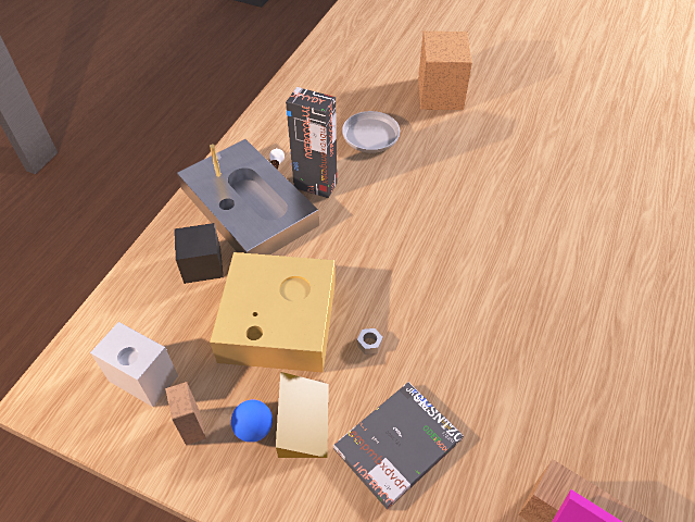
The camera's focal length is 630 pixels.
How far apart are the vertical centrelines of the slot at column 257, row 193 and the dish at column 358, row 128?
21.3 centimetres
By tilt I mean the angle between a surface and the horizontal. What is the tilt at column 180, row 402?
0°
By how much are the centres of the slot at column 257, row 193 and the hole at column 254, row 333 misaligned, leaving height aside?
22.4 centimetres
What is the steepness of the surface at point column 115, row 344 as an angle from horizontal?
0°
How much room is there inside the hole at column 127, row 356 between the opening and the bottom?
0.8 centimetres
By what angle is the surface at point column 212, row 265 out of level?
90°
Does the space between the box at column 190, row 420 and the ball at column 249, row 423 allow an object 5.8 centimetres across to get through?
nope
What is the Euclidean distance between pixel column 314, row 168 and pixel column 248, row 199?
10.2 centimetres
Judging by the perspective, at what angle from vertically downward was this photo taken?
37°
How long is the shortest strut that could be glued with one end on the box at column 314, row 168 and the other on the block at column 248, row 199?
1.3 centimetres
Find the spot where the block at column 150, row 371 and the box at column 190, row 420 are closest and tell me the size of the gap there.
3.2 centimetres
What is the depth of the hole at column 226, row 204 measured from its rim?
1.6 centimetres
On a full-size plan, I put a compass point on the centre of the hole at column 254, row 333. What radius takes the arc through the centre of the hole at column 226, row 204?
21.2 centimetres
